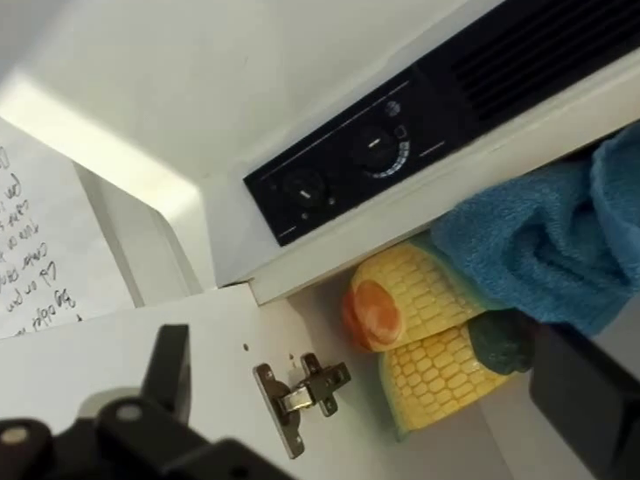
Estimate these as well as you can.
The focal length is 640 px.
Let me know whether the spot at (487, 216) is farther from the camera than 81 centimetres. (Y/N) N.
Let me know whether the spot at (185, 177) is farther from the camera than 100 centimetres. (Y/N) N.
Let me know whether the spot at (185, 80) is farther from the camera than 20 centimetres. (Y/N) Y.
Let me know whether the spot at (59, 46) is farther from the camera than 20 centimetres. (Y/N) Y.
